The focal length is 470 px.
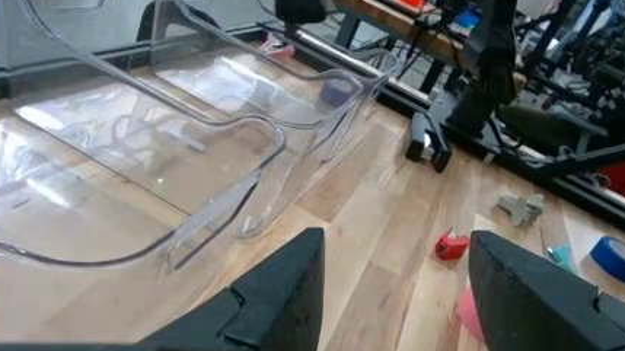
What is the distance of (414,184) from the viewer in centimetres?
55.6

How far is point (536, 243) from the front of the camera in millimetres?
538

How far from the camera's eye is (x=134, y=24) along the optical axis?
1.785 feet

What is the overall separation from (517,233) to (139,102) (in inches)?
17.41

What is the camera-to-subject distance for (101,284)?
286 millimetres

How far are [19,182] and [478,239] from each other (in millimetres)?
327

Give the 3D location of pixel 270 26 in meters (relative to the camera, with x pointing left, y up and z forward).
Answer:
(0.070, 0.255, 0.821)

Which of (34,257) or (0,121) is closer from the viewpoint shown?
(34,257)

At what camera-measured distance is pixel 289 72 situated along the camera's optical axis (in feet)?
2.38

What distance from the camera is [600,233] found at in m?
0.64

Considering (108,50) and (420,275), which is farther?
(108,50)

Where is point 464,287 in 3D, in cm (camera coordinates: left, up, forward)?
(-13.6, -10.1, 41.1)

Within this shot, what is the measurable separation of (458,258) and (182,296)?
0.27m

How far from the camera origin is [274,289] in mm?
76

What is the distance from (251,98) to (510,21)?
1.267 ft

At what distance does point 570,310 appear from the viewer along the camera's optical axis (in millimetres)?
65

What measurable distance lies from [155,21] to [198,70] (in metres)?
0.07

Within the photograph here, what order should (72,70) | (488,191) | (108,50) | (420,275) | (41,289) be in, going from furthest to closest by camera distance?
(488,191) > (108,50) > (72,70) > (420,275) > (41,289)

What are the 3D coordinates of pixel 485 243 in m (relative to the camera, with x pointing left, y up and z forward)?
(-0.036, -0.014, 0.094)

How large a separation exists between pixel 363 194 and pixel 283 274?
413 mm

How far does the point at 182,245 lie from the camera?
13.27 inches

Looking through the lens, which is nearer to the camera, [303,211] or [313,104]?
[303,211]

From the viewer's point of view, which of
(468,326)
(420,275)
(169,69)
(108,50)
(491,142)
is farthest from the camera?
(491,142)
